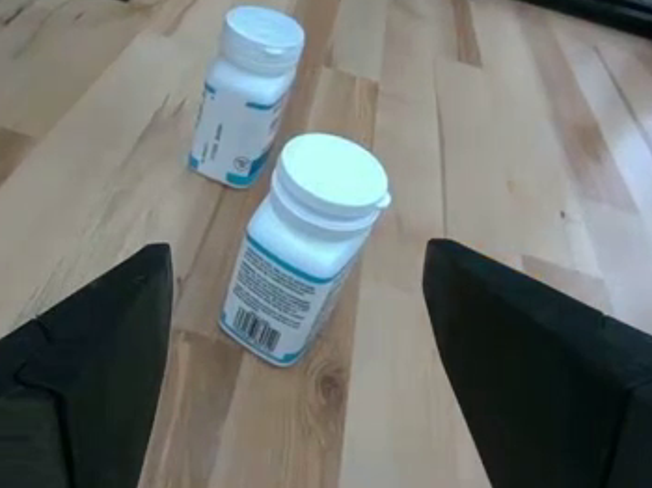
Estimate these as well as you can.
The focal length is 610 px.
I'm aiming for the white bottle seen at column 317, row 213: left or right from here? right
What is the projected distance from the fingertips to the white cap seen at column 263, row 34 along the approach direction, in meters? Something like 0.187 m.
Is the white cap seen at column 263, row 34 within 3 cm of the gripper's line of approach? Yes
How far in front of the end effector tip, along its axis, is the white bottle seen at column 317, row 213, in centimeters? The white bottle seen at column 317, row 213: 8.7 cm.
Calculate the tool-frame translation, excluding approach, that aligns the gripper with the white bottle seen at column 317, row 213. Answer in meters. You'd move 0.015 m to the right and 0.029 m down.
